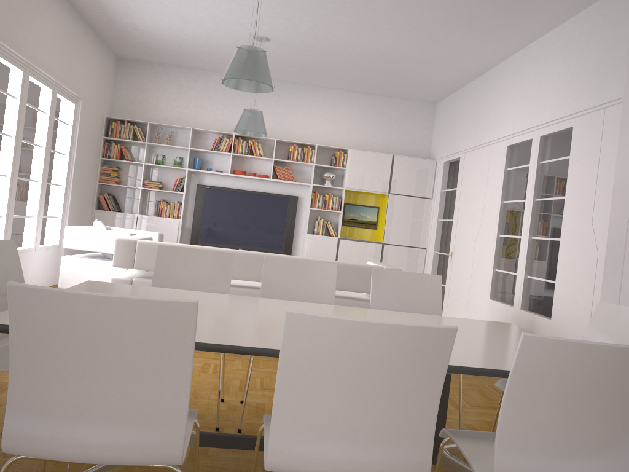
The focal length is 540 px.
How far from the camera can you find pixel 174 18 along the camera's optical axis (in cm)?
673

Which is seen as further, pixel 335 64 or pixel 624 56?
pixel 335 64

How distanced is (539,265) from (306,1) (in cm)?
365

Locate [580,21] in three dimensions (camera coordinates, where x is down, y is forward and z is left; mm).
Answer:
(-1944, 5225, -2555)

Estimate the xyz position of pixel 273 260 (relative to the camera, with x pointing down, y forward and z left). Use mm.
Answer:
(231, 3470, 264)

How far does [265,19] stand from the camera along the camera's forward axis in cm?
640

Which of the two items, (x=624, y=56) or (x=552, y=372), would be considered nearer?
(x=552, y=372)

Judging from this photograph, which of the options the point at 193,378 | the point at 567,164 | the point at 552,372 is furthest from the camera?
the point at 567,164

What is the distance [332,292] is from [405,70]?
518 centimetres

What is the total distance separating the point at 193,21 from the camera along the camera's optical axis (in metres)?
6.74

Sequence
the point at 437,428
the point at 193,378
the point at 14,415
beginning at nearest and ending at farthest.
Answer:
the point at 14,415 → the point at 437,428 → the point at 193,378

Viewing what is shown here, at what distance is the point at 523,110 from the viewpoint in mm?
6198

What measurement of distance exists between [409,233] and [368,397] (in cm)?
763

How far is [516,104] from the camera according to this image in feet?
20.9

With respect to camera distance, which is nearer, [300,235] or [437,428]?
[437,428]

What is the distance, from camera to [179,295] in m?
2.77

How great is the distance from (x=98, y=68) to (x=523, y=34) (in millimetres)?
5762

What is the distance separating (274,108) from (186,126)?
4.86 ft

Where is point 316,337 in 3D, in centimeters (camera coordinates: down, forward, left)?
(30, 144, 0)

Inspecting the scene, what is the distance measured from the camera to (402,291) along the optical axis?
3.54 metres

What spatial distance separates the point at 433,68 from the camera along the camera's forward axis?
7496mm

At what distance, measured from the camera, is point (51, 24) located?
609 cm

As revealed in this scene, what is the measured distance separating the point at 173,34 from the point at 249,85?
3.18m
